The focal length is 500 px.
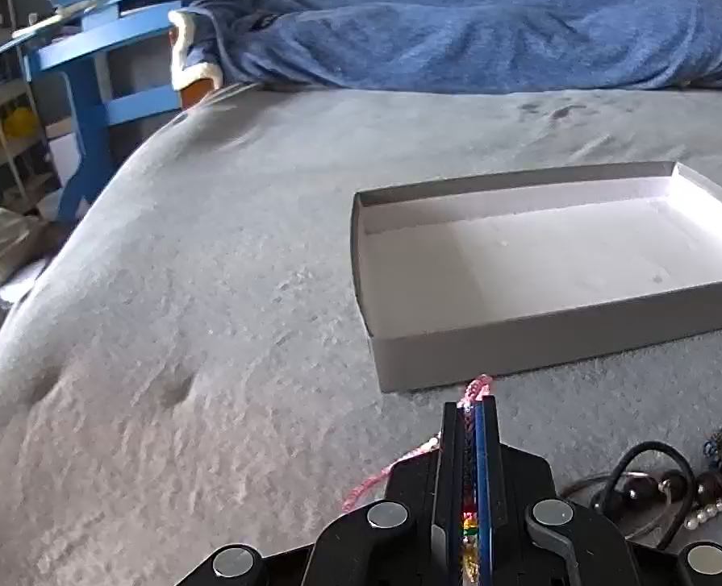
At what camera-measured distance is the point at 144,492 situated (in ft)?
0.69

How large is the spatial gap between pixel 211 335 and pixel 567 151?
440mm

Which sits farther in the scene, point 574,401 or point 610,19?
point 610,19

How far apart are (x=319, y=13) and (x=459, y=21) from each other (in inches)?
12.51

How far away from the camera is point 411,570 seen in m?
0.07

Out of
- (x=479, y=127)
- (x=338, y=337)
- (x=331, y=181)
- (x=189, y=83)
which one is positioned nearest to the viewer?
(x=338, y=337)

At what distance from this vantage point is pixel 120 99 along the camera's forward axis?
1.66m

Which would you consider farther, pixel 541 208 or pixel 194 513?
pixel 541 208

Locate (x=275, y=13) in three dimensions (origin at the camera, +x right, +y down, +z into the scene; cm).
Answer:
(-24.4, -68.1, 108.4)

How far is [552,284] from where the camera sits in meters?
0.30

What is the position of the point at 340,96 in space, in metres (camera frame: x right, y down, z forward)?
(-0.053, -0.378, 0.915)

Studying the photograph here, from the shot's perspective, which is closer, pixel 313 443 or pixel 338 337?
pixel 313 443

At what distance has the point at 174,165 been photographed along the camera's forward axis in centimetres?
60.2

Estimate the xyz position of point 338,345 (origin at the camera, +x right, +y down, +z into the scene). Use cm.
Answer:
(-1.3, 3.0, 28.6)

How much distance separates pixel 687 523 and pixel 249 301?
0.29 metres

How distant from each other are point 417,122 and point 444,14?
1.494ft

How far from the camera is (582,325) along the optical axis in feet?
0.73

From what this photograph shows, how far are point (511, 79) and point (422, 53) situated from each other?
0.19m

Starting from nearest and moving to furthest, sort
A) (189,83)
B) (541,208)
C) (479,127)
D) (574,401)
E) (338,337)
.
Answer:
(574,401) < (338,337) < (541,208) < (479,127) < (189,83)

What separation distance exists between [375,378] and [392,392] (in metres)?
0.02

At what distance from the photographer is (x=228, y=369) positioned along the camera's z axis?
0.28 metres

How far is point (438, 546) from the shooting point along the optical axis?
0.07m

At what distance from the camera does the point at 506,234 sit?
1.190 feet
